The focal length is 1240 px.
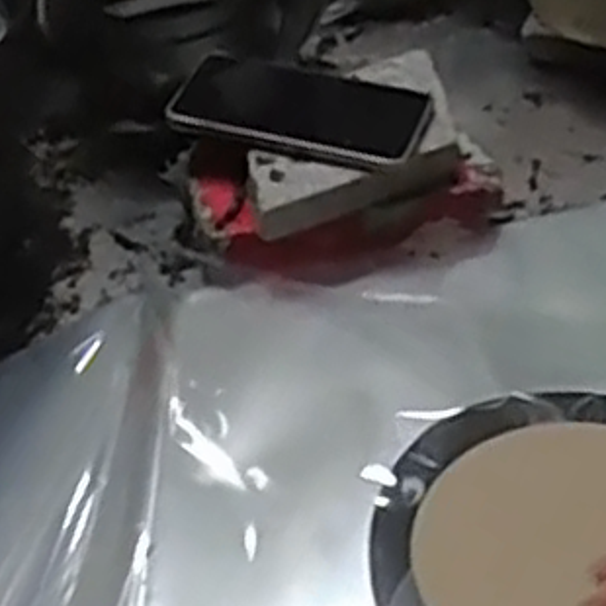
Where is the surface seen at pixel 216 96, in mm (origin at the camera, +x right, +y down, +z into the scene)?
(-57, -136, 808)

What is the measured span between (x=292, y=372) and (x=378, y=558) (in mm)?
235

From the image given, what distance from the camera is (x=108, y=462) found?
2.168 ft

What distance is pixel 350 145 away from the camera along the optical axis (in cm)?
78.2

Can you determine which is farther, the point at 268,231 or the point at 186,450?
the point at 268,231

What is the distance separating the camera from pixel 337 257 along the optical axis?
2.625ft

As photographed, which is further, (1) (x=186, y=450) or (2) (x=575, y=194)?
(2) (x=575, y=194)

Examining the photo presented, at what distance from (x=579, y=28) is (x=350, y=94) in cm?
21.3

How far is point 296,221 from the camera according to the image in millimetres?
761

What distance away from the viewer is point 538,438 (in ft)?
1.882

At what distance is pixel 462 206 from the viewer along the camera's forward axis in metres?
0.812

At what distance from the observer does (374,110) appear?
31.74 inches

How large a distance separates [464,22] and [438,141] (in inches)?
10.48

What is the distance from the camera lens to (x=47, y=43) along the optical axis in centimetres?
91.1

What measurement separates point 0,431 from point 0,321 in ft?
0.407

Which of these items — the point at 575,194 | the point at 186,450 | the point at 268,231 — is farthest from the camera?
the point at 575,194

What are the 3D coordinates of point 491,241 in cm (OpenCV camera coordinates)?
(12.3, -4.1, 82.0)

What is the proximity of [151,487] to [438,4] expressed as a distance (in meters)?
0.540

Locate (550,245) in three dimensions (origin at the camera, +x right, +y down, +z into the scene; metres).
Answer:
(0.158, -0.037, 0.806)

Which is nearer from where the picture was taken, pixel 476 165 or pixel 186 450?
pixel 186 450

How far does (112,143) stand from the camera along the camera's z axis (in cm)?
94.1

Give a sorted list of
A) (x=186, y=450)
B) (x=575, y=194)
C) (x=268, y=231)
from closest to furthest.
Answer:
1. (x=186, y=450)
2. (x=268, y=231)
3. (x=575, y=194)

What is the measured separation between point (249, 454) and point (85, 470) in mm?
144
